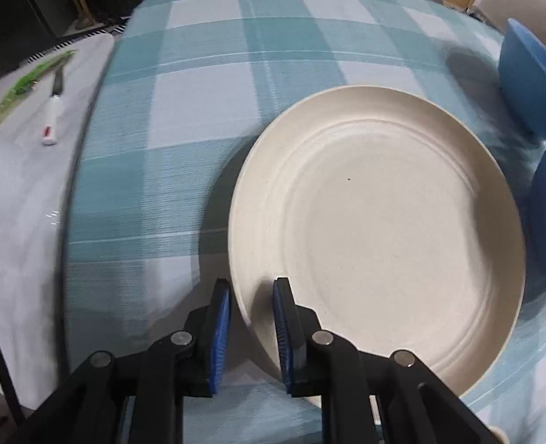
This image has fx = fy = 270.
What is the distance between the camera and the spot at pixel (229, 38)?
19.6 centimeters.
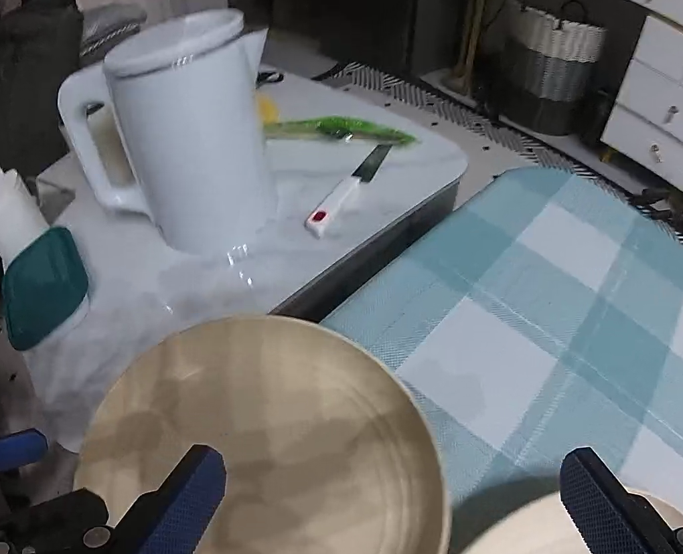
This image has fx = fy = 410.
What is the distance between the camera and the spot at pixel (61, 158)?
61.5 centimeters.
